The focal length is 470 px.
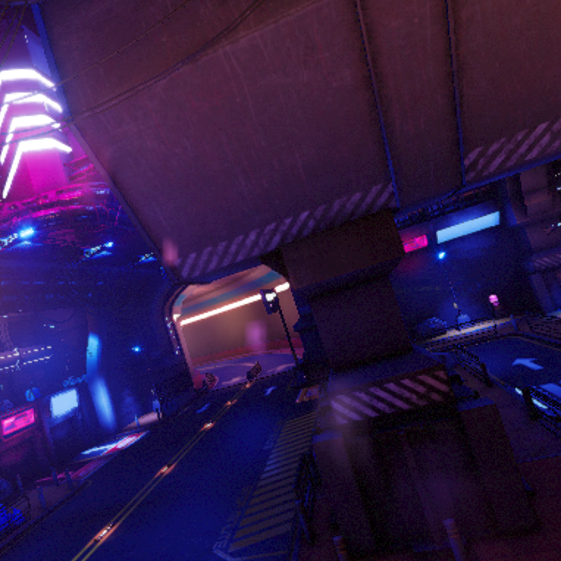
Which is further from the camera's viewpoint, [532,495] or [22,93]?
[22,93]

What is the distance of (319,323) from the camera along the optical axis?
12.2 m

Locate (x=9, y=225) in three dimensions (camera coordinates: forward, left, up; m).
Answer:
(32.95, 20.66, 4.19)

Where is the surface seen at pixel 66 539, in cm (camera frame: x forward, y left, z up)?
(1681, 827, -1000)

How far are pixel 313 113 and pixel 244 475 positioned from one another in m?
14.8

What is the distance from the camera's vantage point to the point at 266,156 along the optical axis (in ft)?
33.5

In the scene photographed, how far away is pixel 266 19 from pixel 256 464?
17.0m

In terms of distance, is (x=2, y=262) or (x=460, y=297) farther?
(x=460, y=297)

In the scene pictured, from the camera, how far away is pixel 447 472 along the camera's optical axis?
1102 centimetres

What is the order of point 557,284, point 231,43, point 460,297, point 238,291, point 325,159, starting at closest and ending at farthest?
point 231,43 < point 325,159 < point 557,284 < point 460,297 < point 238,291

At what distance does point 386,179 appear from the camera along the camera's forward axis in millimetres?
11059

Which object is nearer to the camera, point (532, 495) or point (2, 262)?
point (532, 495)

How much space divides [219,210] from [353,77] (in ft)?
12.8

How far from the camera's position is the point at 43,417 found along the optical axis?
30455 millimetres

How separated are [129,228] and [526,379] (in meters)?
32.0

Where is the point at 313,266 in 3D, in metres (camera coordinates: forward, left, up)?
(11.78, -0.70, 0.33)

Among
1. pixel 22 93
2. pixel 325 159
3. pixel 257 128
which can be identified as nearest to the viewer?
pixel 257 128

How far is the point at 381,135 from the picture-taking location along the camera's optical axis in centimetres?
1031

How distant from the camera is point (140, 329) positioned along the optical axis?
4250 cm

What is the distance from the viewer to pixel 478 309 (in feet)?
131

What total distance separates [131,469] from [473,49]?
24.1 metres

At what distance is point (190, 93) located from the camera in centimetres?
906

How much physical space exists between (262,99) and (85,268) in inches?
949
